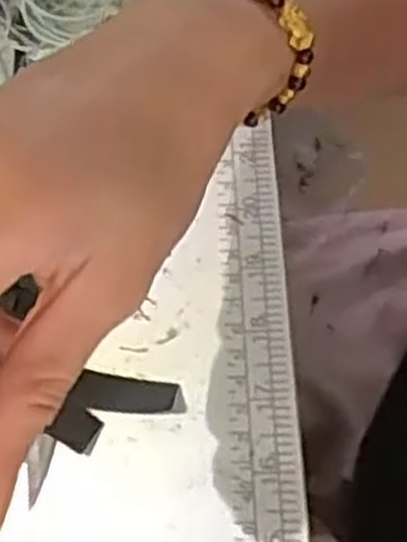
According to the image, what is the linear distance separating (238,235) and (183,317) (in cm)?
4.0

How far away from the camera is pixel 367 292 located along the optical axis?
1.740ft

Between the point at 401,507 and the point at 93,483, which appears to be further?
the point at 401,507

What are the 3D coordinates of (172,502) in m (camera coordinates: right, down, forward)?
(-0.012, 0.083, 0.327)

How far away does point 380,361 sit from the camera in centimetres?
52.2

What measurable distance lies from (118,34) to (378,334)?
0.34 metres

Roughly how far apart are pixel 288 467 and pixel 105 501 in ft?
0.22

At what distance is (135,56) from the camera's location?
21.0 centimetres

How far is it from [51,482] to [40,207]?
18.4 cm

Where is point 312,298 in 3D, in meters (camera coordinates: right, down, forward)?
(0.064, 0.015, 0.527)

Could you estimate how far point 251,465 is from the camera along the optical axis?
330mm

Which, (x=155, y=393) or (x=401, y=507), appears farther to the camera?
(x=401, y=507)

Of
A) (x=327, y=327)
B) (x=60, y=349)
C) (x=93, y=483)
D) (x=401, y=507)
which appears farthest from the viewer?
(x=327, y=327)

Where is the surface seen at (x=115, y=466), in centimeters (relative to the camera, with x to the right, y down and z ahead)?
(-3.3, 7.1, 33.1)

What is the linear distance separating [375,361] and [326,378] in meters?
0.03

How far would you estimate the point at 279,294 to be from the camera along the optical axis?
349 millimetres

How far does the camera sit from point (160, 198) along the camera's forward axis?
0.20m

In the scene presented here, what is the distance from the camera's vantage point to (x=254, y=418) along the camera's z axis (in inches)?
13.17

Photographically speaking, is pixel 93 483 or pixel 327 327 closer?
pixel 93 483

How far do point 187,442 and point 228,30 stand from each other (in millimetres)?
166

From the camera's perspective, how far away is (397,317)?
525 mm

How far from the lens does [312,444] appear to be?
54.4cm

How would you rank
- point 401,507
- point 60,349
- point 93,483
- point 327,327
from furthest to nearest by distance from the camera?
point 327,327
point 401,507
point 93,483
point 60,349
